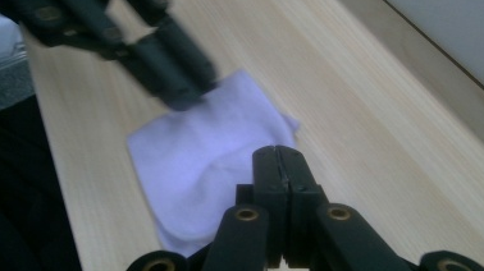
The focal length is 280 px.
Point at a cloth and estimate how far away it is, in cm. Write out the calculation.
Pixel: (192, 148)
Edges: (151, 207), (263, 93)
Apparent size = sqrt((263 - 151)**2 + (207 - 93)**2) = 160 px
Physical size ~ 9.8 cm
Distance from the camera = focal length * physical size / apparent size = 280 * 9.8 / 160 = 17.1 cm
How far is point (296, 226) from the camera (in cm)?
7.2
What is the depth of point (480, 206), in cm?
15.3
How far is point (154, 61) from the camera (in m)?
0.124
